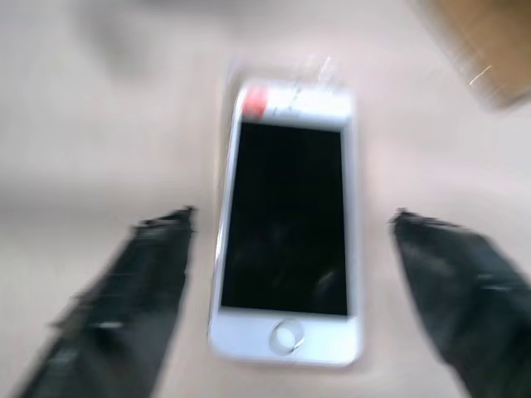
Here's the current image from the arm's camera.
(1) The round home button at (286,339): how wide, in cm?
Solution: The round home button at (286,339): about 1.5 cm.
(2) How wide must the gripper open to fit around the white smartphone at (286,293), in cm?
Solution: Probably around 6.3 cm.
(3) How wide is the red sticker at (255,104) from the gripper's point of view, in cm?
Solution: roughly 1.1 cm
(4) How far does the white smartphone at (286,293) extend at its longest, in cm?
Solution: close to 13.3 cm
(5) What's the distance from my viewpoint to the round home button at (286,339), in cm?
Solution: 13.2 cm or so.
